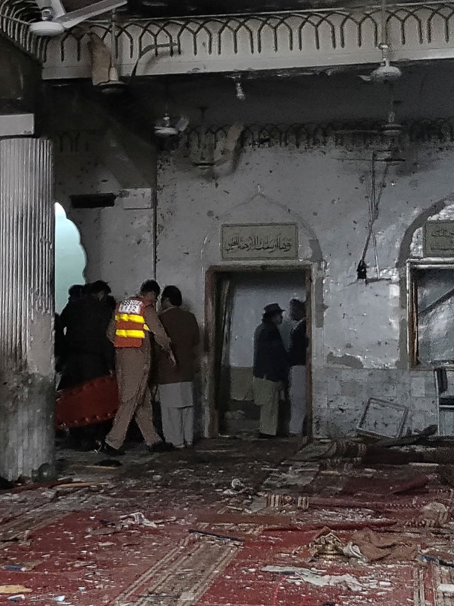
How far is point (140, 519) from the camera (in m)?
4.715
